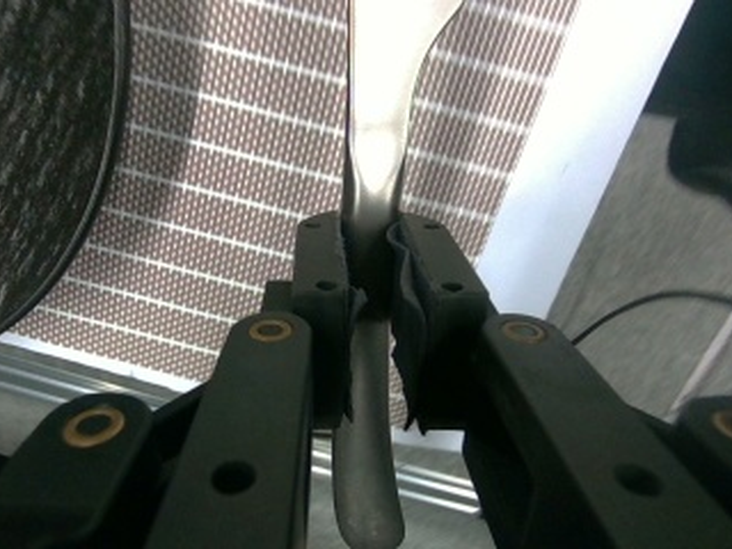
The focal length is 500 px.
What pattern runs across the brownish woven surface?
Pale, roughly parallel stripes
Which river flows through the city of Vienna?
The Danube flows through Vienna.
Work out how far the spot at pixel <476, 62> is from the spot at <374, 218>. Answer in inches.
About 2.2 inches.
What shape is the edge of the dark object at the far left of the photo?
Its edge is curved, like part of a circle.
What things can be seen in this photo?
A black two-fingered gripper, a metal utensil, a woven mat with a pale border, part of a dark rounded object, a thin cable and a grey floor are in view.
